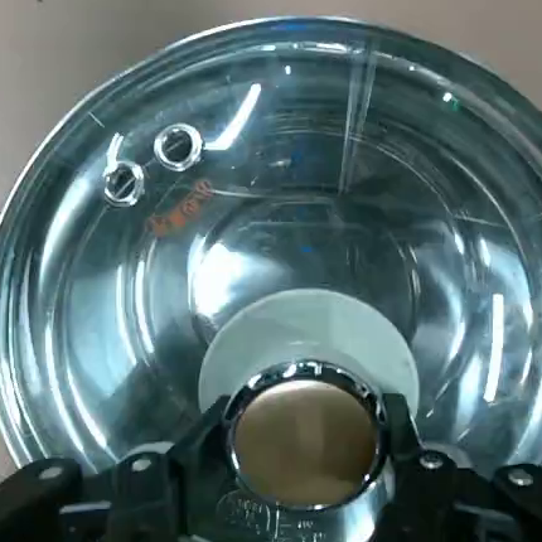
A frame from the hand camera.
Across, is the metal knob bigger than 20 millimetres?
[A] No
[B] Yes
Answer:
[B] Yes
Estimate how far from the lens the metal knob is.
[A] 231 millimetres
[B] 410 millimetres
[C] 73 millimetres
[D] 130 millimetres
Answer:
[D] 130 millimetres
